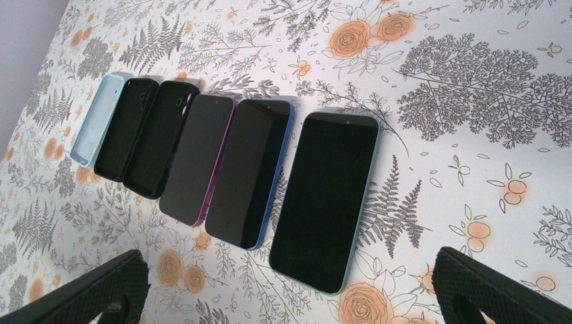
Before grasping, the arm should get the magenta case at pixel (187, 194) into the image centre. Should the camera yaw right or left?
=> Left
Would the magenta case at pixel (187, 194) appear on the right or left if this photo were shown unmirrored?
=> Left
